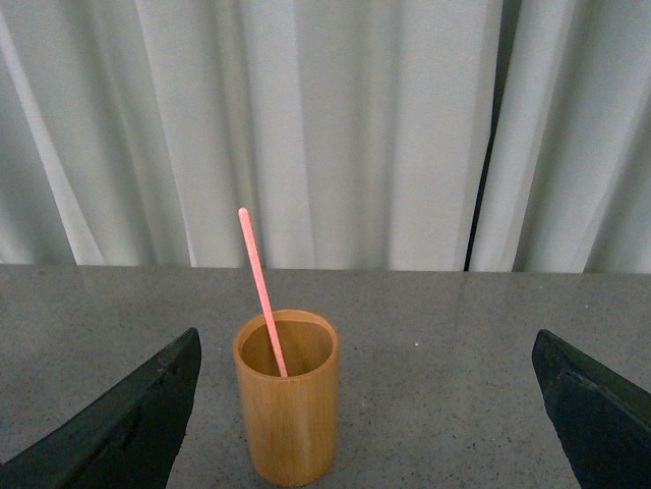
<question>what's the real distance pixel (221,320) to pixel (615,328)
[a] 101 cm
[b] 201 cm
[c] 51 cm
[d] 25 cm</question>
<answer>[c]</answer>
<question>distance from camera to pixel (538,143)?
[a] 52 cm
[b] 30 cm</question>
<answer>[a]</answer>
<question>For this image, determine the depth of pixel (615,328).
[a] 51 cm
[b] 111 cm</question>
<answer>[a]</answer>
<question>Distance, pixel (205,323) to pixel (588,22)?
[a] 165 cm
[b] 60 cm
[c] 99 cm
[d] 275 cm</question>
<answer>[b]</answer>
<question>Depth reading at pixel (107,259)?
[a] 65 cm
[b] 91 cm</question>
<answer>[a]</answer>
<question>How far is pixel (588,22) from me, looking through this camera?
[a] 95 cm
[b] 48 cm</question>
<answer>[b]</answer>
